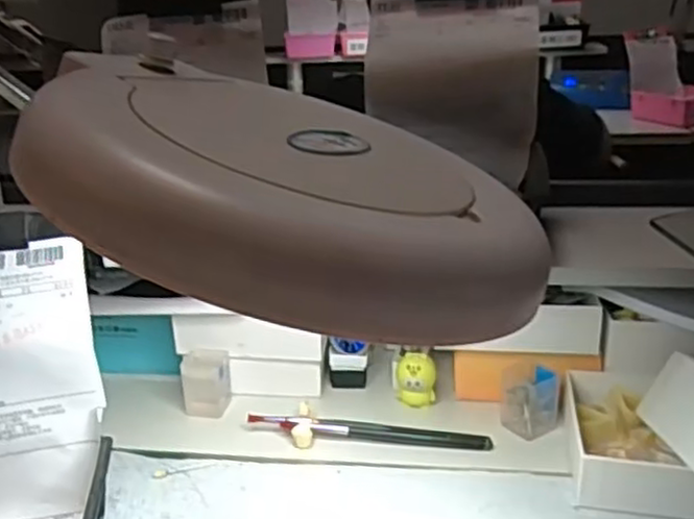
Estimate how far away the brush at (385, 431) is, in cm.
58.8
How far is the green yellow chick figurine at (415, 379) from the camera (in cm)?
62.8
